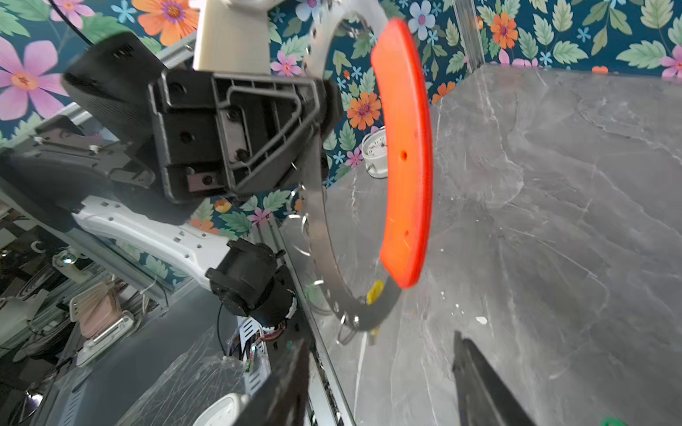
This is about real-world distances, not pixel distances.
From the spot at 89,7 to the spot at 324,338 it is 651 millimetres.
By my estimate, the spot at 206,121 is 177 millimetres from the camera.
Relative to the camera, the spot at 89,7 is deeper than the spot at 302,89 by 401 millimetres.
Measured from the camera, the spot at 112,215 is 422 millimetres away.
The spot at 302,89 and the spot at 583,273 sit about 381 millimetres from each other.
